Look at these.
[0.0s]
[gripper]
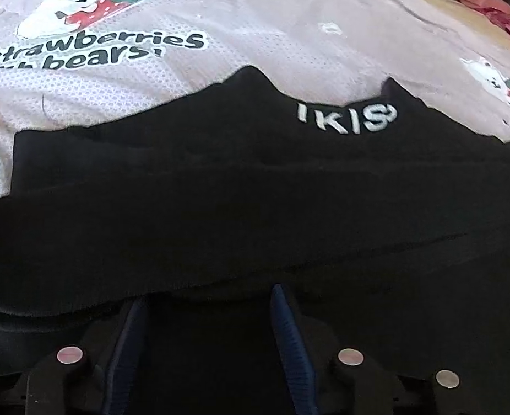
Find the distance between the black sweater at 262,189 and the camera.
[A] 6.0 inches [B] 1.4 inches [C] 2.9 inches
A
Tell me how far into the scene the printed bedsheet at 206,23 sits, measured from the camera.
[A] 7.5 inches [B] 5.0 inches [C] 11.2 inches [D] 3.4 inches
C
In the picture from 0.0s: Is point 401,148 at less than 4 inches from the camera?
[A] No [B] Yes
A
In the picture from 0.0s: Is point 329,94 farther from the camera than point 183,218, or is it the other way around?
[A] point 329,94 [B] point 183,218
A
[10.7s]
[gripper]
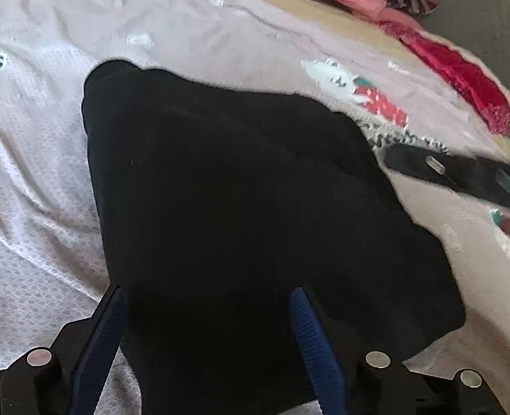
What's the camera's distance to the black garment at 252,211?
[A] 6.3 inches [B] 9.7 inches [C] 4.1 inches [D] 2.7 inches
A
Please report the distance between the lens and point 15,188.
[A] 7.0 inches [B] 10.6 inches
A
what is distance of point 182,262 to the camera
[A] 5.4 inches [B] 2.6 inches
A
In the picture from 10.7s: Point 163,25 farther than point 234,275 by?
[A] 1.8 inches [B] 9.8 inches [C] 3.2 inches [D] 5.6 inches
B
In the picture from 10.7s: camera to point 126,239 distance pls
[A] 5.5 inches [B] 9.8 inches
A
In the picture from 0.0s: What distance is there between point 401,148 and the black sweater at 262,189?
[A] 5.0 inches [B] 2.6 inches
A
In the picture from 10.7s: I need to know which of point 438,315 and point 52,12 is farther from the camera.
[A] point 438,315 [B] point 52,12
B
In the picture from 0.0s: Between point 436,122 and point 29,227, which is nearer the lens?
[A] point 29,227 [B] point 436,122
A
